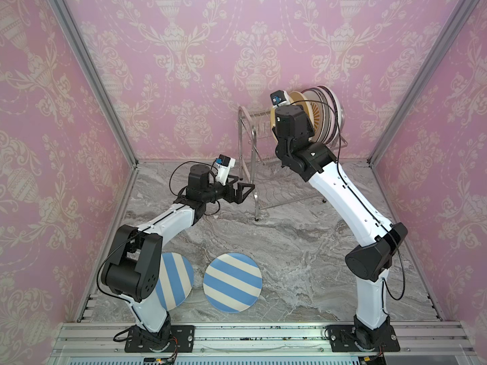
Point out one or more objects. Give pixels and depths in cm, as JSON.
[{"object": "aluminium base rail frame", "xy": [245, 349], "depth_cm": 74.3}]
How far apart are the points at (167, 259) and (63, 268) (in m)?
0.320
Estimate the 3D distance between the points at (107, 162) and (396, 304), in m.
1.203
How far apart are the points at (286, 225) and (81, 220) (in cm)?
75.9
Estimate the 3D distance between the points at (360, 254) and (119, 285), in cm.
48.4
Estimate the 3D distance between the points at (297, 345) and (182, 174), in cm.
82.4
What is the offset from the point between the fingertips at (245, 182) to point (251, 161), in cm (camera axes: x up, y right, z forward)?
7.2, 1.9, -1.9
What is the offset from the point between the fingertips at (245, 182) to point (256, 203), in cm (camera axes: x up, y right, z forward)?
-7.8, 4.2, 6.5
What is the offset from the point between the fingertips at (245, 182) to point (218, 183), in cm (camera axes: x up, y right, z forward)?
-0.3, -9.1, -7.3
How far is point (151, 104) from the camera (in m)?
1.032
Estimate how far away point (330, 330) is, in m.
0.765
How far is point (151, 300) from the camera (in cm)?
58.1
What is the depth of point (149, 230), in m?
0.520
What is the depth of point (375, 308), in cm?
59.9
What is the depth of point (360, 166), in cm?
121.6
